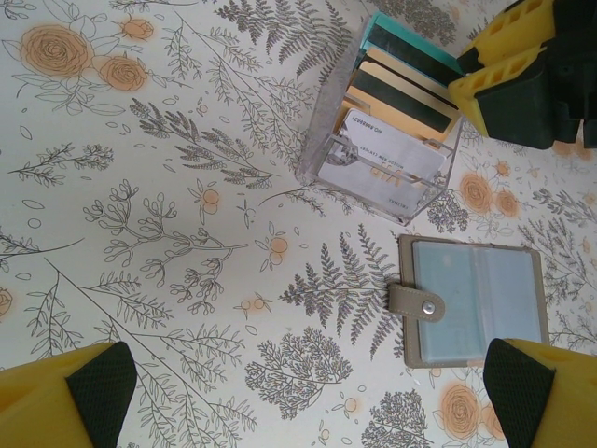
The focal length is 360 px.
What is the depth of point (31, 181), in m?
0.211
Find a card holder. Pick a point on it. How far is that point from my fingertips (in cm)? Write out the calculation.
Where the fingertips would meet: at (308, 357), depth ≈ 9.4 cm
Card holder: at (479, 307), depth ≈ 30.4 cm
Ahead = object depth - fingertip depth = 30.4 - 9.4 = 21.0 cm
Right of the fingertips ≈ 14.8 cm
Down from the fingertips ≈ 3.6 cm
Distance = √(ahead² + right² + down²) = √(21.0² + 14.8² + 3.6²) = 25.9 cm
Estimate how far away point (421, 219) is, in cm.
31.6
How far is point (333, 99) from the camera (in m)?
0.268
